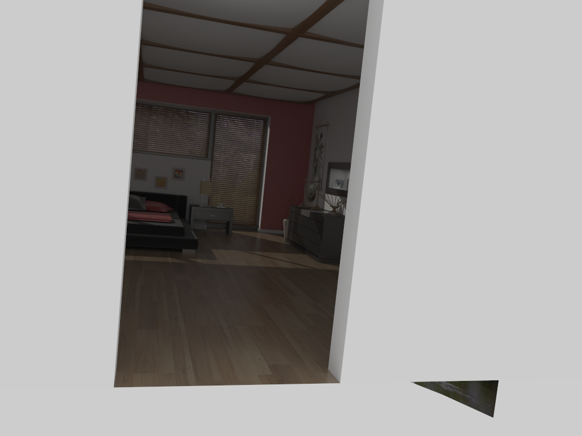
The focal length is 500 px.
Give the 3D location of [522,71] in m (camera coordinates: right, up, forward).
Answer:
(1.33, 0.84, 2.90)

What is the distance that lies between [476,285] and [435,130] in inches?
37.6

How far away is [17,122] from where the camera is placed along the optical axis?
7.36ft

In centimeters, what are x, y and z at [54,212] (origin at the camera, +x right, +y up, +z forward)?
(-109, 3, 233)

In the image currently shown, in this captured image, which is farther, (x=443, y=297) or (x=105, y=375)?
(x=443, y=297)

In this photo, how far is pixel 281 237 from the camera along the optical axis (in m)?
8.77

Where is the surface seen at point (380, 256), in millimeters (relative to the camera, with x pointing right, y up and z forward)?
(497, -213, 2796)

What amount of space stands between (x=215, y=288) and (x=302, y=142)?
504cm

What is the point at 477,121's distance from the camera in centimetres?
286

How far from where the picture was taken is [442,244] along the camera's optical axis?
114 inches

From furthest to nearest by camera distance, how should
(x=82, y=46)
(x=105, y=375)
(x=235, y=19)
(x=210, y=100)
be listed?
(x=210, y=100)
(x=235, y=19)
(x=105, y=375)
(x=82, y=46)

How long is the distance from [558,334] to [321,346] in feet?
4.95

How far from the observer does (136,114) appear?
28.1 ft

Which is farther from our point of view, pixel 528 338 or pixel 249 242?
pixel 249 242

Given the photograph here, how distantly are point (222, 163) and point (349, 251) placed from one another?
259 inches

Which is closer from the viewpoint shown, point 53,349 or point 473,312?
point 53,349

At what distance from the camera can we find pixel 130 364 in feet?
9.14

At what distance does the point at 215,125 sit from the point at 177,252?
3.37 m

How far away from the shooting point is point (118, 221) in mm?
2404

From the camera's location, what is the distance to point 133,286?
4.44 m

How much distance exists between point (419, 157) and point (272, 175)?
21.1 feet

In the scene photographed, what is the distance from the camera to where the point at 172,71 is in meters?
6.99

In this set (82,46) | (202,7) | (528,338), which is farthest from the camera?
(202,7)
